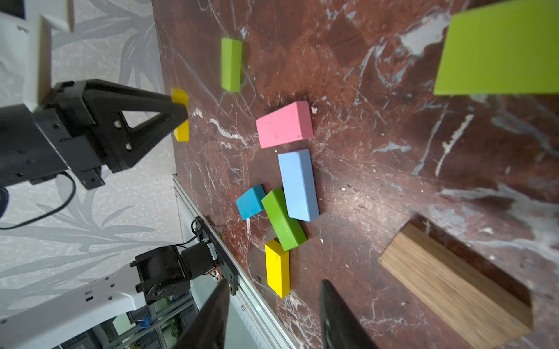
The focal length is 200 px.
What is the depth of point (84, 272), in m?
0.602
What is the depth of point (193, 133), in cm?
40.8
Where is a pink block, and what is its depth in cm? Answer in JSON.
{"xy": [286, 126], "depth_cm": 17.3}
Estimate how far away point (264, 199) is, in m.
0.227
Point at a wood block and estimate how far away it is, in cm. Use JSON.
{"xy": [484, 313], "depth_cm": 9.6}
